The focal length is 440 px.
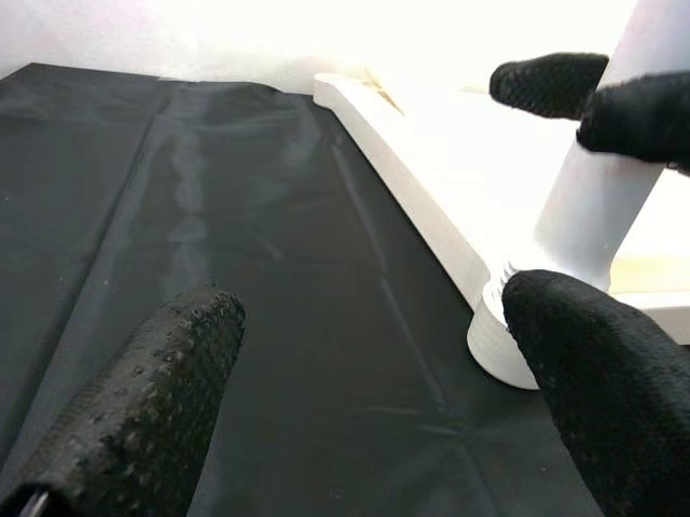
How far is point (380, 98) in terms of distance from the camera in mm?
566

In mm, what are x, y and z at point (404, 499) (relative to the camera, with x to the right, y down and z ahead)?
(25, 107, 194)

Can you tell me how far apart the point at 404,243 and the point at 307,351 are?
0.147 meters

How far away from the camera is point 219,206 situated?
369 mm

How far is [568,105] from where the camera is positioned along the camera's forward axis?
0.204 m

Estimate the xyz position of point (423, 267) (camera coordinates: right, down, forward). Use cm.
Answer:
(5.8, 0.7, 34.3)

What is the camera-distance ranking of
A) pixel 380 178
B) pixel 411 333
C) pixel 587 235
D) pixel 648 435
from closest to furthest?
pixel 648 435 < pixel 587 235 < pixel 411 333 < pixel 380 178

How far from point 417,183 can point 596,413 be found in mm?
306

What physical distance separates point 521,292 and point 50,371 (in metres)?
0.226

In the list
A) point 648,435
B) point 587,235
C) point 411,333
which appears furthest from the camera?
point 411,333

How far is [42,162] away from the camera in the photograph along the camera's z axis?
378 millimetres

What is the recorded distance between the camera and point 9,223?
0.994ft

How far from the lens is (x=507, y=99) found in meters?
0.216

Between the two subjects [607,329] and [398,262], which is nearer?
[607,329]

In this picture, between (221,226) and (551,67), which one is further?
(221,226)

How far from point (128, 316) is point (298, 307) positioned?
0.100 m

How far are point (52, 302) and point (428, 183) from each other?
0.888 feet

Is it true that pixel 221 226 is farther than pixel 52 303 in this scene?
Yes

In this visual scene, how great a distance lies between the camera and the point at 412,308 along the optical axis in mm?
301

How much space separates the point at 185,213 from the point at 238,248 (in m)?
0.061

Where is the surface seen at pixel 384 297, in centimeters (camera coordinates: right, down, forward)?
(2.5, 2.8, 30.7)

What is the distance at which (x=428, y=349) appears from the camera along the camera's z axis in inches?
10.72

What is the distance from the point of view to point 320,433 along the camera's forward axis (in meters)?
0.213
